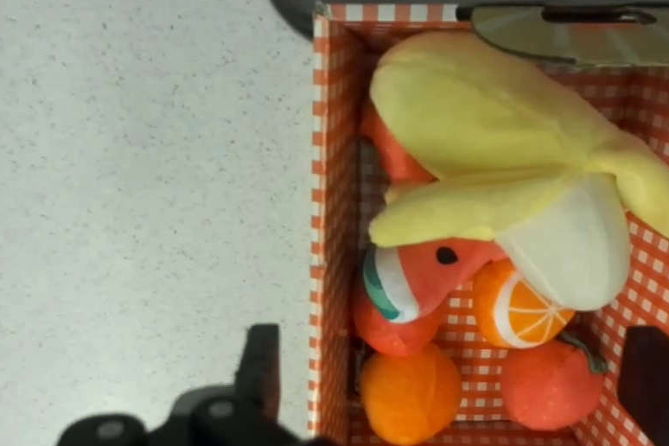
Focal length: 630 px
estimated width of the red fruit near (551, 377): 2.0 inches
